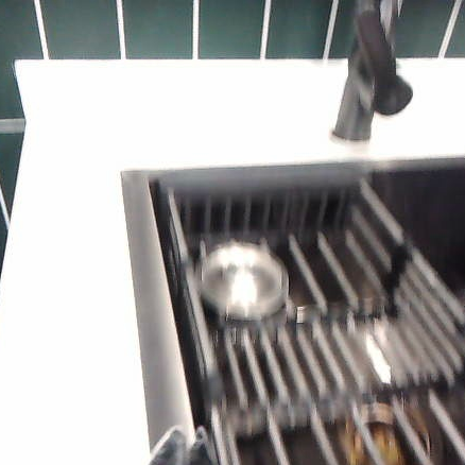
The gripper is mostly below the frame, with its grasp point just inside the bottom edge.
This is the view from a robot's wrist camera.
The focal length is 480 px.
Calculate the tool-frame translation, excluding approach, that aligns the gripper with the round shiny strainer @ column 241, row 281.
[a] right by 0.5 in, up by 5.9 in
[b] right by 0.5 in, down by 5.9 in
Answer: b
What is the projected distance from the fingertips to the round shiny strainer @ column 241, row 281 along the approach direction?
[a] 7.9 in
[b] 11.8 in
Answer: b
